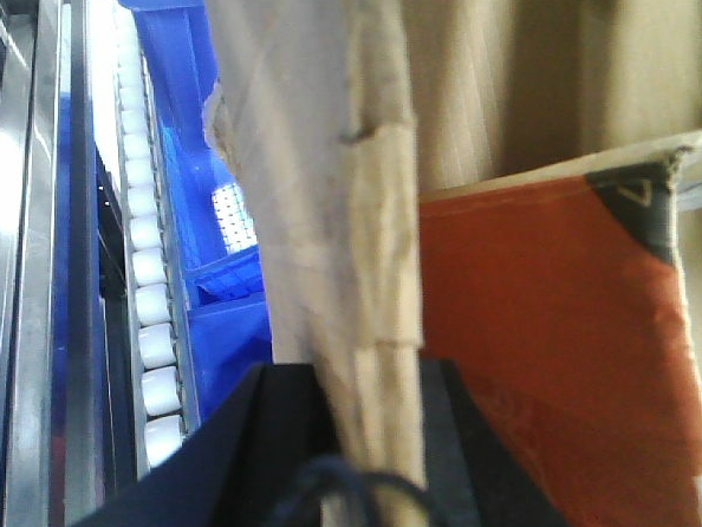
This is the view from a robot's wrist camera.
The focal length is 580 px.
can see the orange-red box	Yes
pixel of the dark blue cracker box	Dark blue cracker box not visible
